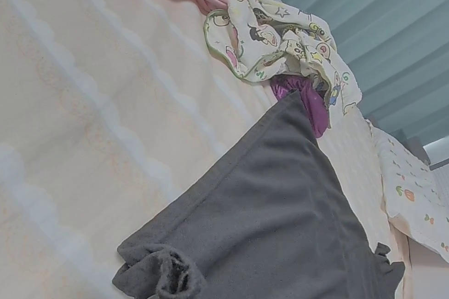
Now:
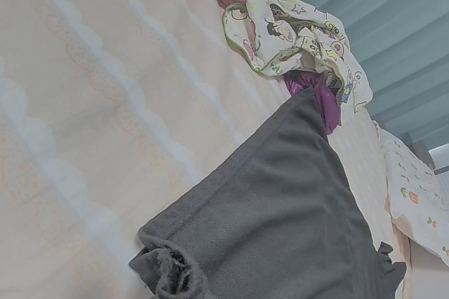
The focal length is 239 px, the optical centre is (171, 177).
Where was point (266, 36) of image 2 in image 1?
[249, 41]
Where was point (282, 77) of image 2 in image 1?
[267, 83]
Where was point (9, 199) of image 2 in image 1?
out of view
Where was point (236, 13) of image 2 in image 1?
[218, 19]
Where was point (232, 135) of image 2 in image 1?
[213, 146]
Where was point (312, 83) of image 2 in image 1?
[299, 87]
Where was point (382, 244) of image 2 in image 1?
[379, 245]
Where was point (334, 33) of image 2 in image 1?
[320, 35]
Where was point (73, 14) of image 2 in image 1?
[45, 32]
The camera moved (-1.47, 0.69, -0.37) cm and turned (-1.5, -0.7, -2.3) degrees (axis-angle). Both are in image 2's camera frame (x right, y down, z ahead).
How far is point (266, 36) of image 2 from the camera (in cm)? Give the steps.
In image 1: (249, 41)
Lens distortion: too large to triangulate
Depth ≈ 29.6 cm
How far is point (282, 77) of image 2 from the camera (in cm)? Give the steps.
In image 1: (267, 83)
Lens distortion: too large to triangulate
Depth ≈ 34.2 cm
